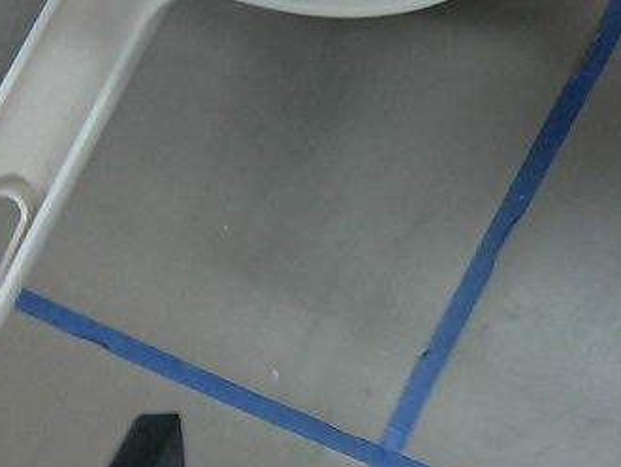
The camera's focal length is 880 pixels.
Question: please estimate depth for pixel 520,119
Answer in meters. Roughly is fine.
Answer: 0.33 m

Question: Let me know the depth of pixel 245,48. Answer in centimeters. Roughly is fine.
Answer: 33 cm

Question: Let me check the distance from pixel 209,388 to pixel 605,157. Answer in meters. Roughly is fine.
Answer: 0.18 m

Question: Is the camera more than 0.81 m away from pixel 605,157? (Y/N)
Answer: N

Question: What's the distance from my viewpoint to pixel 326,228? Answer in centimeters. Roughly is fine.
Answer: 35 cm

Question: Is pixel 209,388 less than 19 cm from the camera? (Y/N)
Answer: N

